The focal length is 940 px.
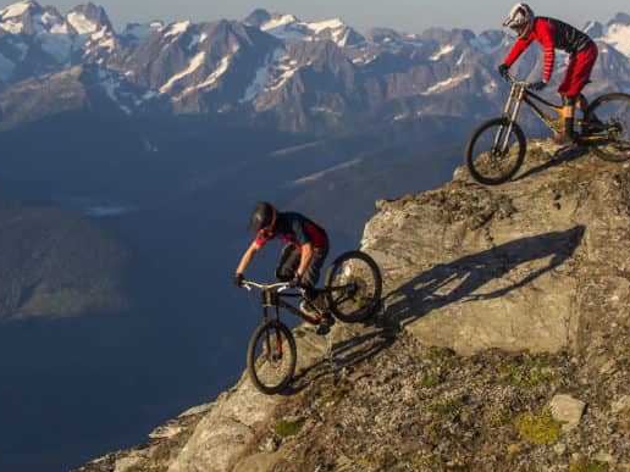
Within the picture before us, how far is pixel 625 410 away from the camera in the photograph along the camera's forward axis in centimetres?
1964

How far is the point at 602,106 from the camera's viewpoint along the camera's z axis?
2770cm

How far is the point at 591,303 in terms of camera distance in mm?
22542

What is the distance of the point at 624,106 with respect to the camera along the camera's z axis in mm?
28335

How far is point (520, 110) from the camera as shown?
89.8 feet

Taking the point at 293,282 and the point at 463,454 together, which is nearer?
the point at 463,454

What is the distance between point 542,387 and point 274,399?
20.6 feet

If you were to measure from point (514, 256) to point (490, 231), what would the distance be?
1318mm

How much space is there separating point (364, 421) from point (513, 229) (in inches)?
284

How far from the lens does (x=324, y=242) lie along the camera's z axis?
2312 centimetres

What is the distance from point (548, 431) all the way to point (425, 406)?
275cm

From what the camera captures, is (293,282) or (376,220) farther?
(376,220)

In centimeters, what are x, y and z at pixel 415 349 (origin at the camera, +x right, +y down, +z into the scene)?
(238, 272, 2314)

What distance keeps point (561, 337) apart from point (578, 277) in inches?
70.0

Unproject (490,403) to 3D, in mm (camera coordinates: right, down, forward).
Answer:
(3677, 3546, 20757)

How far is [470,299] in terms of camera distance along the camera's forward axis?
23693 mm

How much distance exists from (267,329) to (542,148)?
35.6 ft

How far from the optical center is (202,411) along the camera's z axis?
3012 cm

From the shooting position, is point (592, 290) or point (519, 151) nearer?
point (592, 290)

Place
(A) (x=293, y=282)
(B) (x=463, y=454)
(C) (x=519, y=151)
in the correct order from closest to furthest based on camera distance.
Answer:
1. (B) (x=463, y=454)
2. (A) (x=293, y=282)
3. (C) (x=519, y=151)

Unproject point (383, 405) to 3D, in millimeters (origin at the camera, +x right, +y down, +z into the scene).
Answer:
(1501, 3776, 21455)

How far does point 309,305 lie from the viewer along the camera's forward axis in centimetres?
2321

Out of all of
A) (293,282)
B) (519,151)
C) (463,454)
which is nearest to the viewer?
(463,454)
